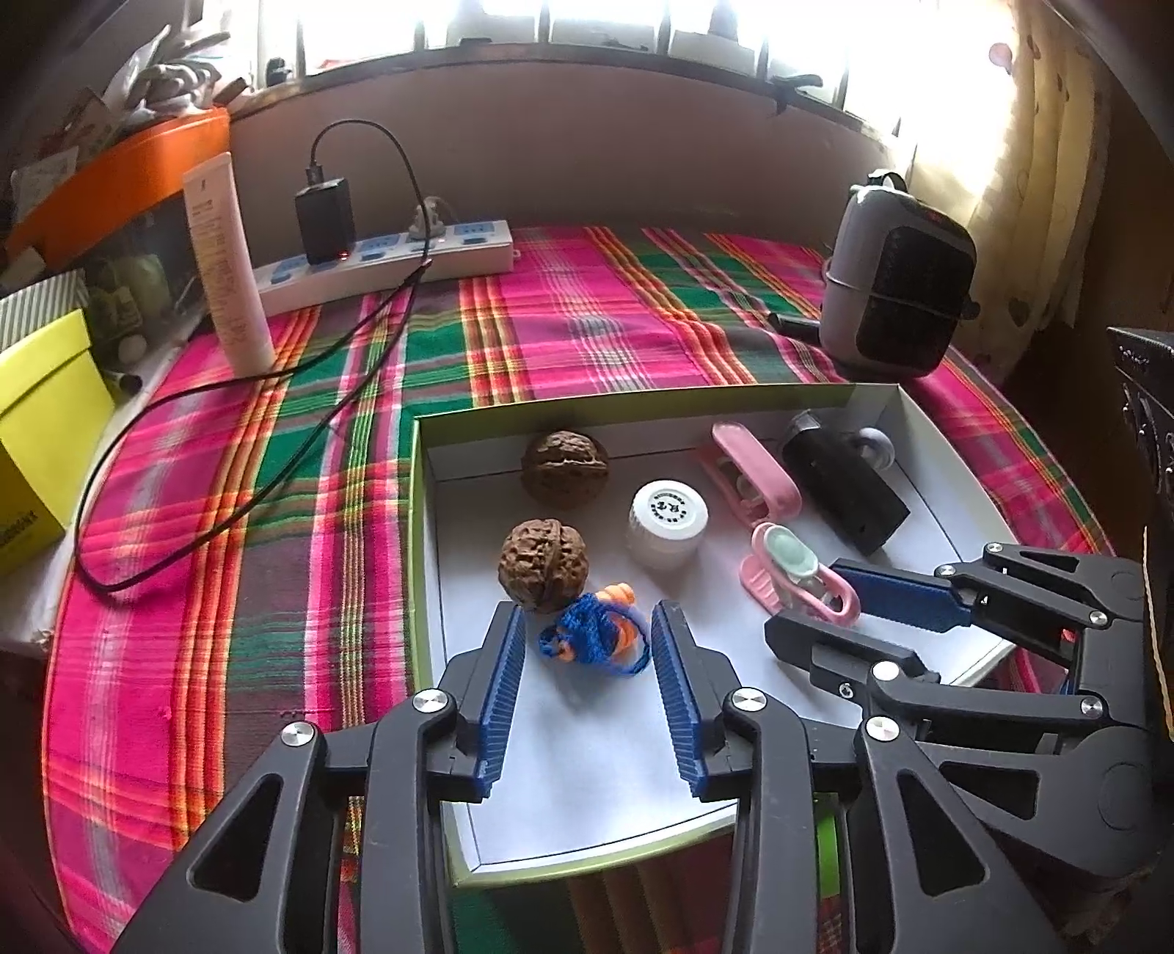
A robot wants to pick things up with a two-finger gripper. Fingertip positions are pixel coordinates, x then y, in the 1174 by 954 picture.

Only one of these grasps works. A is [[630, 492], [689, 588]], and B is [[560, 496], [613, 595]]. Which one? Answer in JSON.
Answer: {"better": "A", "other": "misses"}

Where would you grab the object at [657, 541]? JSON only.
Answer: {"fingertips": [[644, 473], [679, 613]]}

